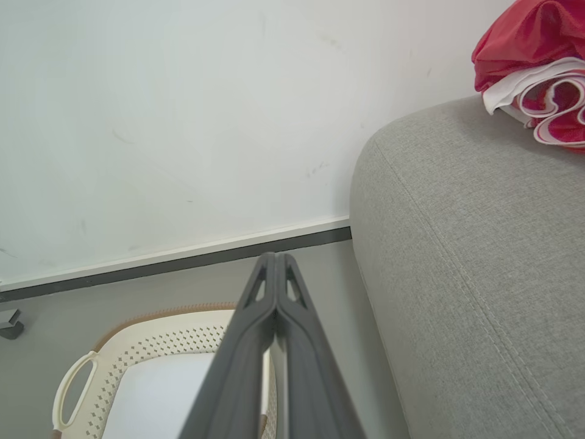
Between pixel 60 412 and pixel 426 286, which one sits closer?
pixel 426 286

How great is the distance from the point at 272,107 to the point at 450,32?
0.32 m

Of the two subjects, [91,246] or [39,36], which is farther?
[91,246]

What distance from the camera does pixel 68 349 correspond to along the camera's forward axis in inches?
25.45

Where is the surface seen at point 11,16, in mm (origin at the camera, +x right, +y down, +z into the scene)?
(-457, -333, 455)

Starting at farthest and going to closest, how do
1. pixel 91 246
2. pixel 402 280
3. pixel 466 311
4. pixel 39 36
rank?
pixel 91 246 → pixel 39 36 → pixel 402 280 → pixel 466 311

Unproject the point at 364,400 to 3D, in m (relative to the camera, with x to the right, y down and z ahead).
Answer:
(0.116, 0.291, 0.451)

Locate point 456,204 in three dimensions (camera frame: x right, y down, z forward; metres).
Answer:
(0.147, -0.013, 0.270)

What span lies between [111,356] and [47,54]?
0.53 metres

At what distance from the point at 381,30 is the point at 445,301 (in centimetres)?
46.7

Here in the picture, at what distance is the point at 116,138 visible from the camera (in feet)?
1.91

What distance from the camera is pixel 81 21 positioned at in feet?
1.54

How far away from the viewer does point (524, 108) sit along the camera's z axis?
0.27m

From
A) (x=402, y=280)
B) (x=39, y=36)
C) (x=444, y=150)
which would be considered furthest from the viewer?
(x=39, y=36)

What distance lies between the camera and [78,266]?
77.3 centimetres

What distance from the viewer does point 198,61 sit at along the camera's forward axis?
51.6 cm

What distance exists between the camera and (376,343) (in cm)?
52.7

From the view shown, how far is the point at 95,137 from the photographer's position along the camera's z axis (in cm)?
57.8

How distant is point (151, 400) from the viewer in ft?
1.45

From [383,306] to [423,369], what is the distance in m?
0.10

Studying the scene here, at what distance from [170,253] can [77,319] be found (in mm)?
300

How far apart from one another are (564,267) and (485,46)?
23.8 centimetres

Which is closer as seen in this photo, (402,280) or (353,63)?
(402,280)
